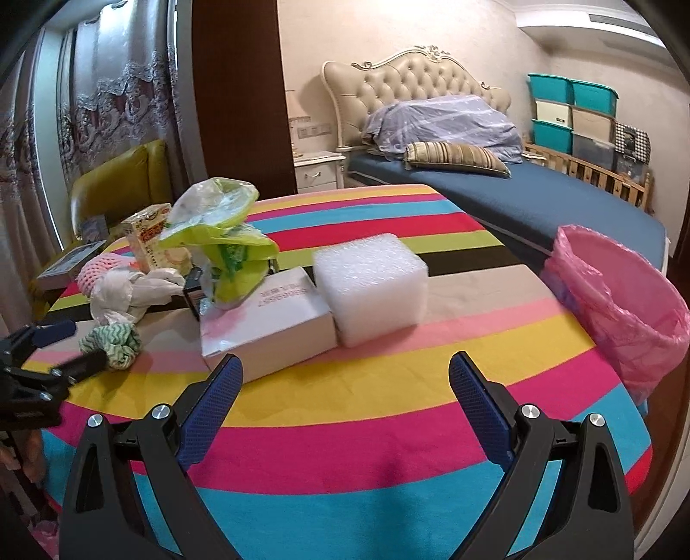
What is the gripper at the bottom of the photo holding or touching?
Nothing; its jaws are open and empty.
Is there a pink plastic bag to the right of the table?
Yes, there is.
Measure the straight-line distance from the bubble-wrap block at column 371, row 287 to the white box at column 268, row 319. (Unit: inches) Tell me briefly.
Approximately 3in.
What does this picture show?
A gripper's open jaws reach over a table with a colorful striped cloth holding boxes, bags and a white block, in a bedroom with a bed behind it.
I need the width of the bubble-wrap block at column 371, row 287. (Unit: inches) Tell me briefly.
Just about 3in.
